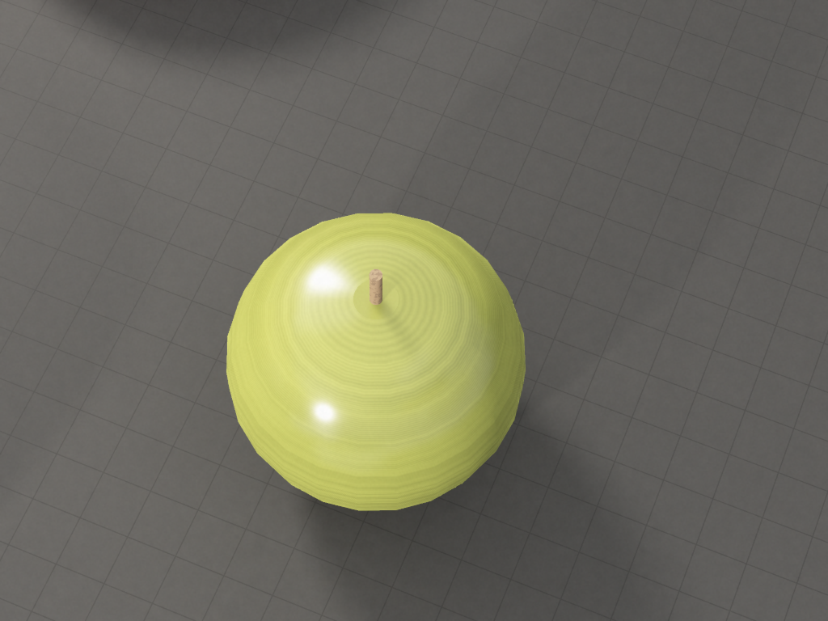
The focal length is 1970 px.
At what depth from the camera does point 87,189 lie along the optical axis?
455mm

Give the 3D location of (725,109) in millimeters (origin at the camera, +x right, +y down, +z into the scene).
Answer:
(74, -48, 468)

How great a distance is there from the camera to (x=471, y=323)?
38.4 centimetres

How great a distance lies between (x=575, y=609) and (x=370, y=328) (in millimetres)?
80

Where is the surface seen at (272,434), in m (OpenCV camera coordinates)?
(-0.028, 0.024, 0.388)

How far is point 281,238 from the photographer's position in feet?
1.477

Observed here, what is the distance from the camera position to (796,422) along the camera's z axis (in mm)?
432

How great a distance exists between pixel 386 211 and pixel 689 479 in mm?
93

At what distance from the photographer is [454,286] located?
0.386 metres

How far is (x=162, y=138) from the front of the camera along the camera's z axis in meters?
0.462

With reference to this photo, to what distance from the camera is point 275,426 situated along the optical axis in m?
0.386

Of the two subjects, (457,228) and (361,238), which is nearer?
(361,238)

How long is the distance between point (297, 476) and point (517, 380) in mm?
48

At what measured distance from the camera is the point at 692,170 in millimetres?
460

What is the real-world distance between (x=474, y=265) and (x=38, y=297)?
0.108 meters

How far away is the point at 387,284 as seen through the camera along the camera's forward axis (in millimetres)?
382

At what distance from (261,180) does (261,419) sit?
0.284ft

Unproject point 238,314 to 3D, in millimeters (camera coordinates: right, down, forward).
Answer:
(-35, 1, 396)

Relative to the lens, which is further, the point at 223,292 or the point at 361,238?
the point at 223,292

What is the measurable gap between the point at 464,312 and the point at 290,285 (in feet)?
0.113

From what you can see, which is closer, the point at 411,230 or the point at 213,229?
the point at 411,230
